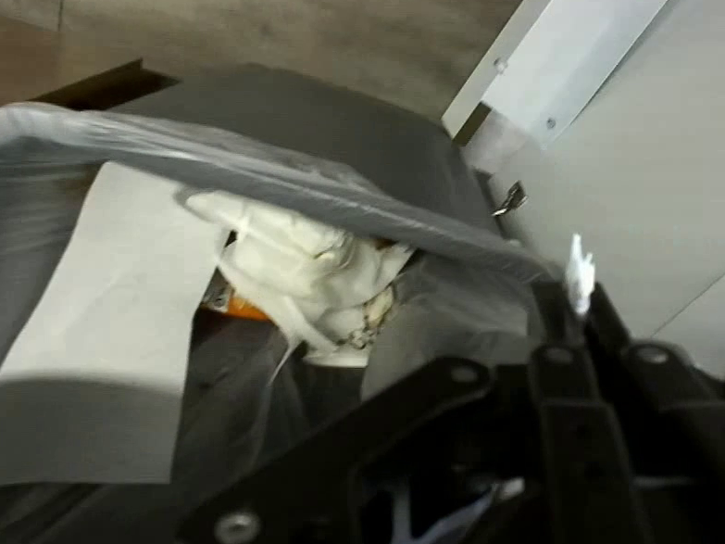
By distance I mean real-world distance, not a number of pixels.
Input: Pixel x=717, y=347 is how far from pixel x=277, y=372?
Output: 42.5 cm.
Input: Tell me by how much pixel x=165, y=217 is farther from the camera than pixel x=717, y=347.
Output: 26.3 cm.
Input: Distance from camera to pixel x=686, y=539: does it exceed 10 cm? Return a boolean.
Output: False
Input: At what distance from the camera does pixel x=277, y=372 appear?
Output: 65.9 cm.
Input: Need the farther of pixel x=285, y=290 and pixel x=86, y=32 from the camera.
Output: Pixel x=86, y=32.
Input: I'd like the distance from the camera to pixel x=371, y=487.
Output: 9.8 cm.
